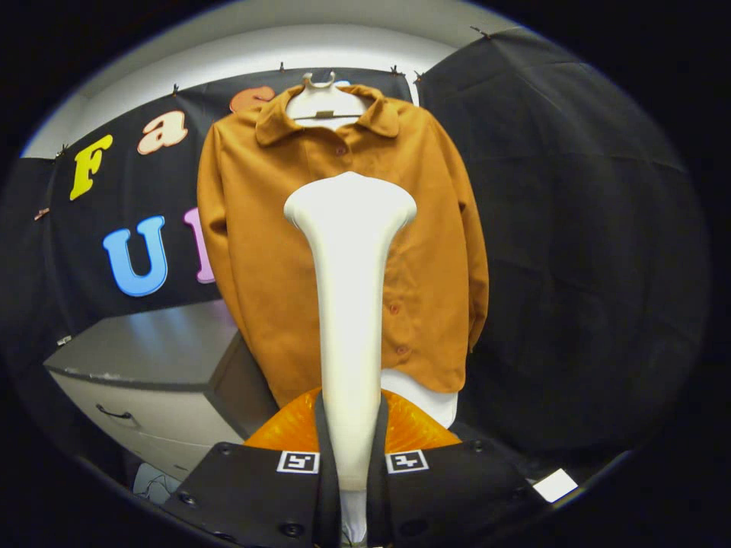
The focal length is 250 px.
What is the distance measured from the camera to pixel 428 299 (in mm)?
405

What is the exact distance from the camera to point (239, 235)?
335 millimetres

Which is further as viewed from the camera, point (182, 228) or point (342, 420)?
point (182, 228)

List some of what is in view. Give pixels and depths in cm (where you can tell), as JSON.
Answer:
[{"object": "white garment steamer", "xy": [350, 304], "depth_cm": 11.2}, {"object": "white panel", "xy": [428, 400], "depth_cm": 44.9}, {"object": "small white card", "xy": [555, 485]}, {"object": "grey cabinet", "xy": [158, 358], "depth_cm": 23.0}, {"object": "orange-brown buttoned shirt", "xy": [272, 251], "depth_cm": 34.9}, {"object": "white hanger", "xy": [321, 98]}]

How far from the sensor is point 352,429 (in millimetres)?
95

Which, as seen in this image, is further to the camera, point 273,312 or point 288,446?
point 273,312

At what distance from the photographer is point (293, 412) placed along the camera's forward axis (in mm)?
99

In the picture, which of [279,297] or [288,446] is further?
[279,297]

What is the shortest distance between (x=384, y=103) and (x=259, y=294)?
16.90 inches

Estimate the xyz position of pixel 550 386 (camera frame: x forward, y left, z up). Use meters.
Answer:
(0.539, -0.588, -0.390)

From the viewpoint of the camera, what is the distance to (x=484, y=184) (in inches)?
30.25

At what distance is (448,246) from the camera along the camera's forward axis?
39.9cm

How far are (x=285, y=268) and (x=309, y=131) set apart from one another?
247 millimetres

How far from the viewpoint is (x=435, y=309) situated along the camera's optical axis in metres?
0.411

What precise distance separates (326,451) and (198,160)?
1068 millimetres

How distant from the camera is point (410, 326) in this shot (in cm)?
40.2

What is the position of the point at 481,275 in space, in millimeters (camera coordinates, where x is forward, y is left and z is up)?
(462, -233, -2)

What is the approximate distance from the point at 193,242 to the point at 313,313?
0.713 meters
